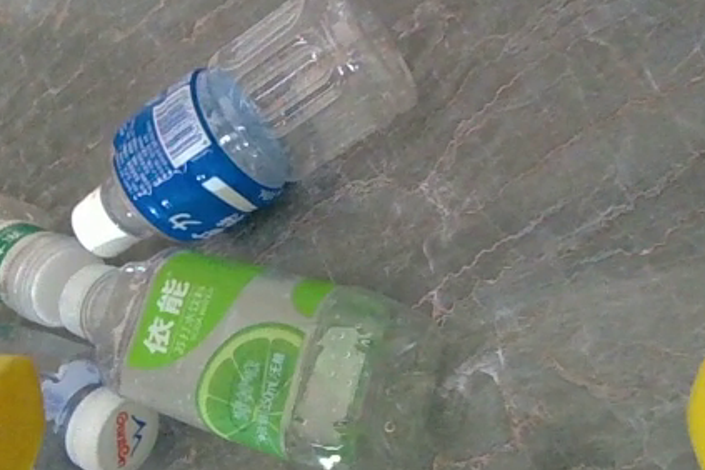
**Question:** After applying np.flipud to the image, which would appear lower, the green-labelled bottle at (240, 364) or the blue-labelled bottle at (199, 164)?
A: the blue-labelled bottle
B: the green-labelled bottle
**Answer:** A

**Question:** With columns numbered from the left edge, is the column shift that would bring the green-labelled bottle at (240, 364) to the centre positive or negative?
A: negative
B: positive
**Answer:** B

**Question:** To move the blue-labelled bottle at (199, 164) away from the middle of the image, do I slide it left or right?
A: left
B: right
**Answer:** A

